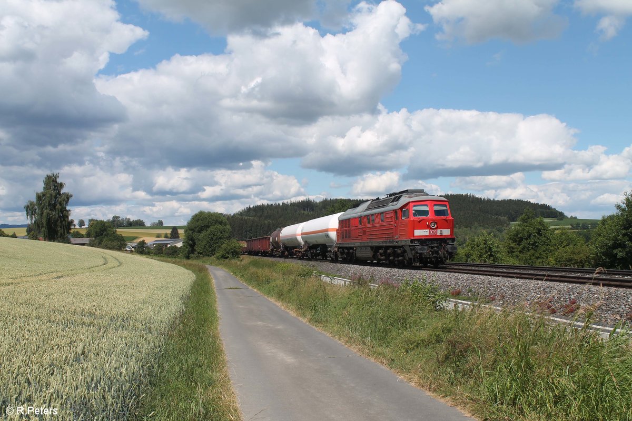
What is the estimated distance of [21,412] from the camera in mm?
4246

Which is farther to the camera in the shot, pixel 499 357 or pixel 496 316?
pixel 496 316

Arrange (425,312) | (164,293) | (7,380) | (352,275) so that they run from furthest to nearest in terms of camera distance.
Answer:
(352,275) > (164,293) > (425,312) > (7,380)

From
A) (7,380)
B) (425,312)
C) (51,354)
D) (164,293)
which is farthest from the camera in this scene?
(164,293)

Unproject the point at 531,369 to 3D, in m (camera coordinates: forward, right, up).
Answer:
(5.88, 2.77, -2.05)

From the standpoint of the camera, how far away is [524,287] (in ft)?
45.0

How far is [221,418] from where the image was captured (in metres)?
5.71

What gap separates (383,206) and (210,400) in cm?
2266

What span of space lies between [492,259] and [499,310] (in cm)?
3924

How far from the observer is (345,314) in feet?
40.9

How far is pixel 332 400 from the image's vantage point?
6.48 metres

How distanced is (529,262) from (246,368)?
45876mm

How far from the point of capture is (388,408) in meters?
6.13

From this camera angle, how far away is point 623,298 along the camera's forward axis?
1109 centimetres

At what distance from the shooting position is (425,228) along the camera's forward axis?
23.7 metres

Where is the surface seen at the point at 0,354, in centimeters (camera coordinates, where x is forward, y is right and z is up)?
(552, -380, -174)

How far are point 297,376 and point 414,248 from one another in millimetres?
16737

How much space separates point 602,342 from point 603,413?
1374 millimetres

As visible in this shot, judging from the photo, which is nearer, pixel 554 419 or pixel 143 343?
pixel 554 419

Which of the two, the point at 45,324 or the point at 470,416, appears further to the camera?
the point at 45,324

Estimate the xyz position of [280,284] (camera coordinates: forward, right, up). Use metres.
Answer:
(22.45, -1.72, -3.65)

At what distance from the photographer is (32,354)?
219 inches

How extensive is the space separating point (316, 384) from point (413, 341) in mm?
2494
